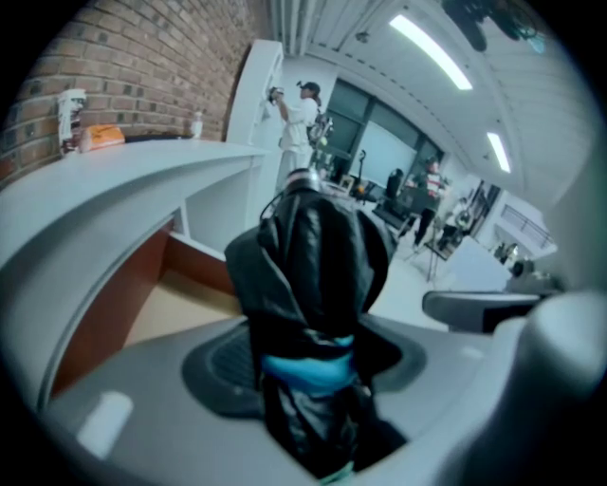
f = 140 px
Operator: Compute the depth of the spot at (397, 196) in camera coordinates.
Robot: It's 1.932 meters away.
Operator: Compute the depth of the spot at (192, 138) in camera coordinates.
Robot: It's 0.636 meters away.
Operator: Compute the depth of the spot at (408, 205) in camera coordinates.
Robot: It's 1.772 meters away.
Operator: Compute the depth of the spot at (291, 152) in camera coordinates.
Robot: It's 1.378 meters away.
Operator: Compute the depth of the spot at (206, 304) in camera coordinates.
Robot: It's 0.234 meters away.
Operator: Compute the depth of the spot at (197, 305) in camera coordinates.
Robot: It's 0.222 meters away.
